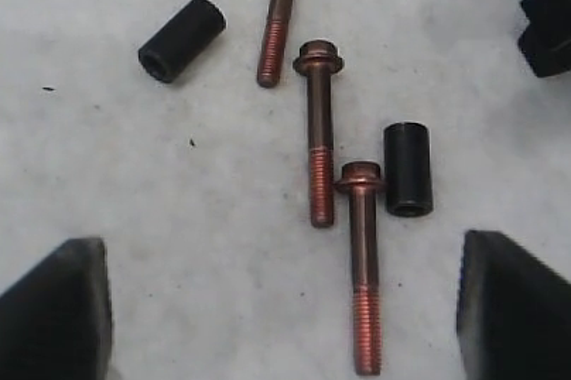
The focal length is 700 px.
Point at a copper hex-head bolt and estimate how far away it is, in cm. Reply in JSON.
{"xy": [359, 181], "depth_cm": 25.7}
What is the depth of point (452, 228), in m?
0.274
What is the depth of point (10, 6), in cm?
26.6
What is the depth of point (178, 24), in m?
0.264
